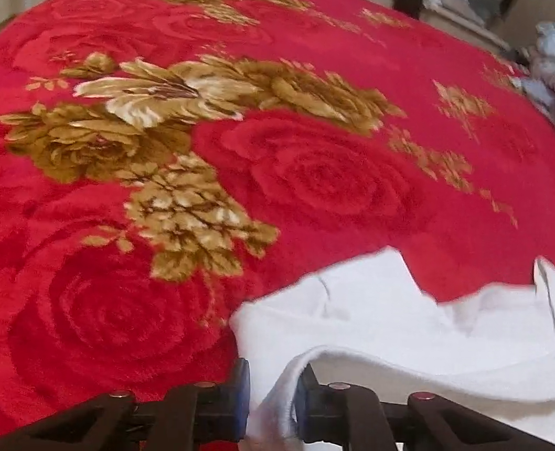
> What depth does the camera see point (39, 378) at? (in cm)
Around 17.2 cm
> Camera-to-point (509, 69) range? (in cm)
Around 134.3 cm
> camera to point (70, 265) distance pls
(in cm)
Around 22.8 cm
